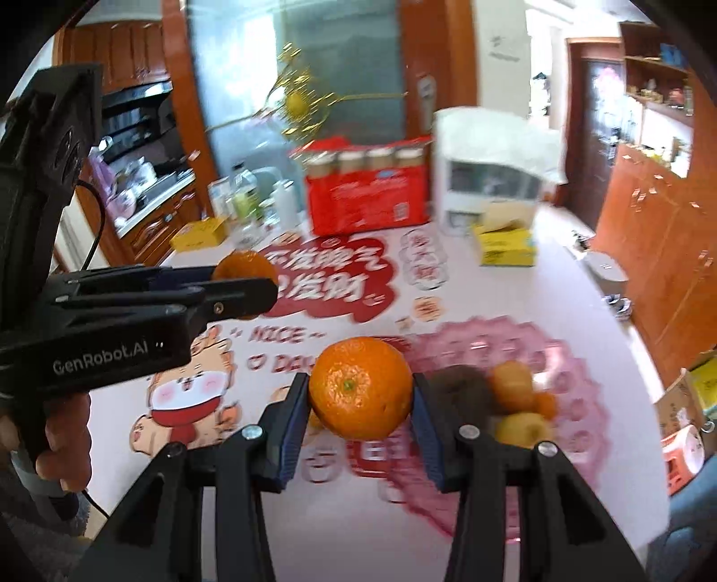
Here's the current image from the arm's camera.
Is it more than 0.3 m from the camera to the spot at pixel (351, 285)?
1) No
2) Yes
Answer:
2) Yes
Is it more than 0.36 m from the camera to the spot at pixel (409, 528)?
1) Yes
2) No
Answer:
2) No
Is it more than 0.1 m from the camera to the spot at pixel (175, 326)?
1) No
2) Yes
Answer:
1) No
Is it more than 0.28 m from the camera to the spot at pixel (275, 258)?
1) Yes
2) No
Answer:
1) Yes
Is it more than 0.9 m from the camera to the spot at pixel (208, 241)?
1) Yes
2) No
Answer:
2) No
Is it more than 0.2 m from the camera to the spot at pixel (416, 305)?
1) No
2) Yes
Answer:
2) Yes
